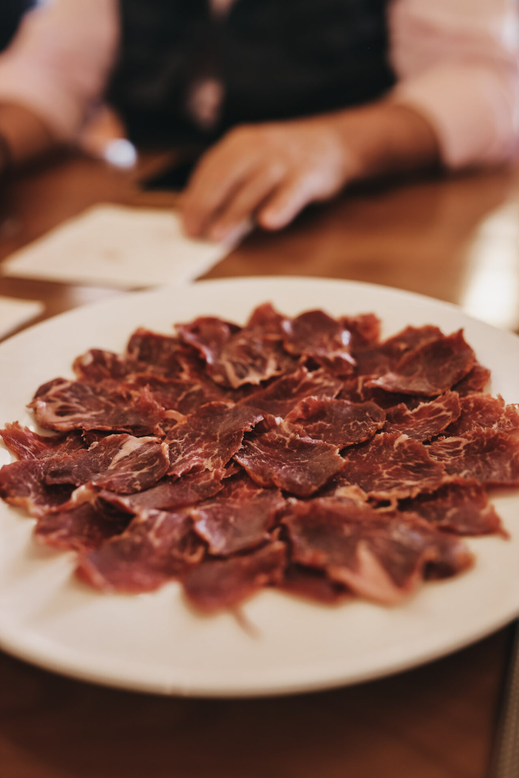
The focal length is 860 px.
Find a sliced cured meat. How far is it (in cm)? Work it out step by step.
Location: (371, 547)
Edges: (282, 520), (469, 565)
Apparent span = √((469 - 282)² + (565 - 520)²) = 192 px
True span ≈ 8.5 cm
Depth = focal length · true span / apparent span = 860 · 8.5 / 192 = 38.1 cm
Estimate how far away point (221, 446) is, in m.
0.435
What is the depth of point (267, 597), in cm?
37.2
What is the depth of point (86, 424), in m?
0.449
